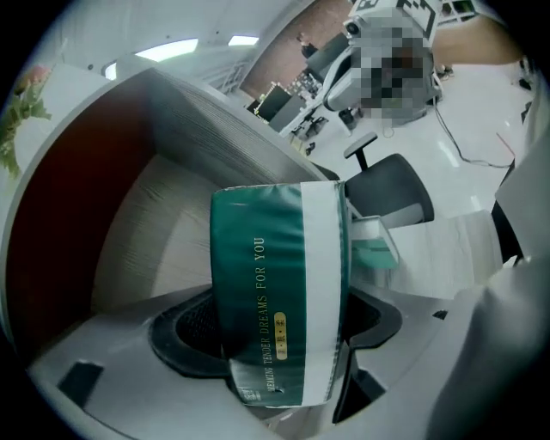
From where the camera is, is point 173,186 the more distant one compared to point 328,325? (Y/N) Y
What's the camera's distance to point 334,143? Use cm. The distance from the camera to point 334,143 comes out to 199 cm.
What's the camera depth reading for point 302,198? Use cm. Point 302,198 is at a depth of 8 cm.
